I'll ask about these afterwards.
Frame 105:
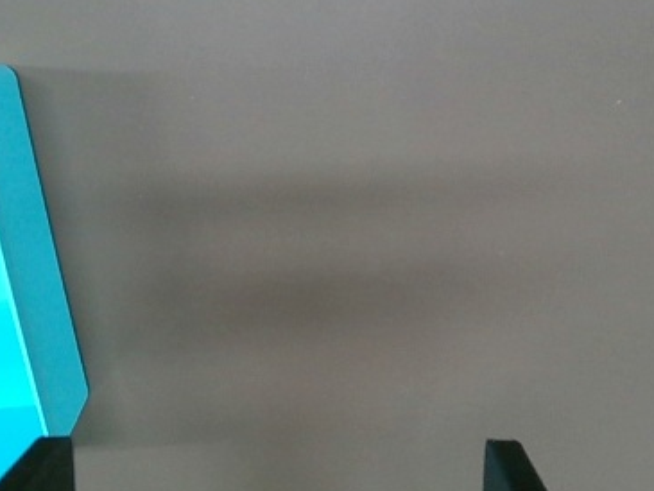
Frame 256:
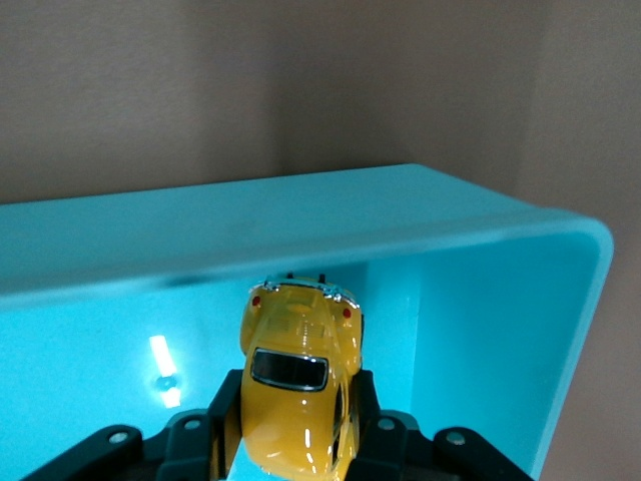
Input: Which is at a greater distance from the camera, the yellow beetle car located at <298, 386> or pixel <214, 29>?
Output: pixel <214, 29>
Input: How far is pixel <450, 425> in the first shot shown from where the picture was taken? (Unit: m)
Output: 0.645
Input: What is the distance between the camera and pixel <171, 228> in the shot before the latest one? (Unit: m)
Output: 0.586
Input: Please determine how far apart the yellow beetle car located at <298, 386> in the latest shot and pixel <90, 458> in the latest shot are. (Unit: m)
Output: 0.062
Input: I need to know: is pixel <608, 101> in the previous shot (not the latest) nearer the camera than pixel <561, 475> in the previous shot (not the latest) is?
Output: Yep.
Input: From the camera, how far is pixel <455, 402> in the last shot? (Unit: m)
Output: 0.208
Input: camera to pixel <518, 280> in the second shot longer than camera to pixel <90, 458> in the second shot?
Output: Yep.
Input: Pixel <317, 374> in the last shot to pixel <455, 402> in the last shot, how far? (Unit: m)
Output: 0.112
